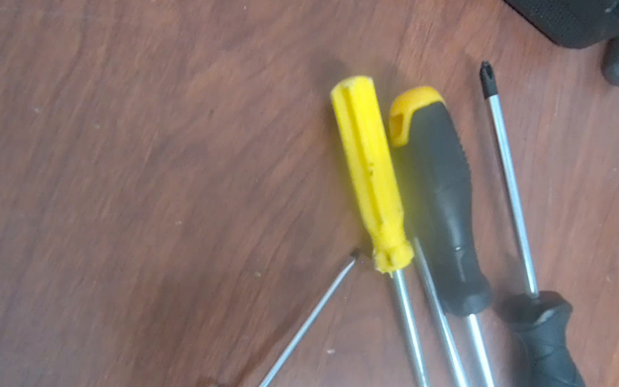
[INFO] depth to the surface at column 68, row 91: 12.7 cm
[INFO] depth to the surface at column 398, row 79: 16.8 cm
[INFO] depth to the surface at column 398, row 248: 14.2 cm
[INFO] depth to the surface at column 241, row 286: 13.6 cm
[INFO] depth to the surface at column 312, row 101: 15.4 cm
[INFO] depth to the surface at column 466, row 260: 14.6 cm
